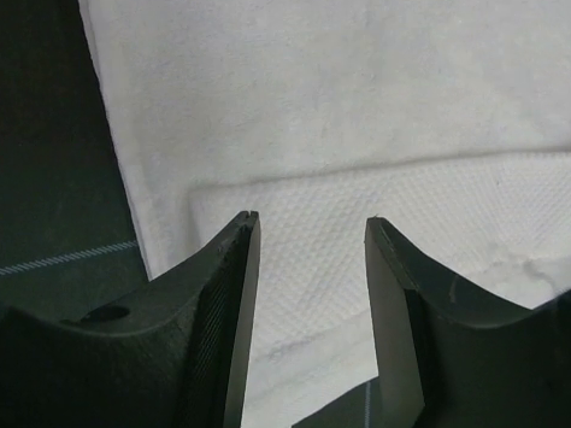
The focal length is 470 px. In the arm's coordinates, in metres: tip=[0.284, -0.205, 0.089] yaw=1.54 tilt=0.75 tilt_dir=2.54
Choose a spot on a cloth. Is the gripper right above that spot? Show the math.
Cloth: pixel (461, 59)
Where the gripper would land: (246, 175)
Offset right in the image ≈ 0.113 m
Offset up in the image ≈ 0.047 m
Image right, in the arm's axes = (cos(yaw), sin(yaw)) = (cos(1.54), sin(1.54)) = (0.031, 1.000)
Image up, in the arm's axes = (-sin(yaw), cos(yaw)) = (-1.000, 0.031)
Move = offset right × image right + offset up × image up = 0.113 × (0.031, 1.000) + 0.047 × (-1.000, 0.031) = (-0.043, 0.114) m
New position = tip + move = (0.284, -0.205) + (-0.043, 0.114) = (0.241, -0.091) m
Distance to move = √((-0.043)² + 0.114²) = 0.122 m
Lined up (within 0.02 m)? 0.122 ≥ 0.02, so no
